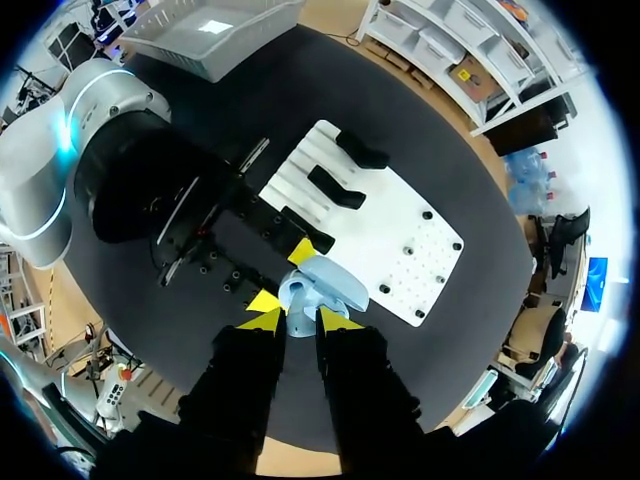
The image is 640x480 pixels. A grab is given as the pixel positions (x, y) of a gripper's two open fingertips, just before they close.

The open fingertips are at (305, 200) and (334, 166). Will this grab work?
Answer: Yes

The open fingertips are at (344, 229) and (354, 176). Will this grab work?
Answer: Yes

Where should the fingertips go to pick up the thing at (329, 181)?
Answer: [[321, 205], [341, 177]]

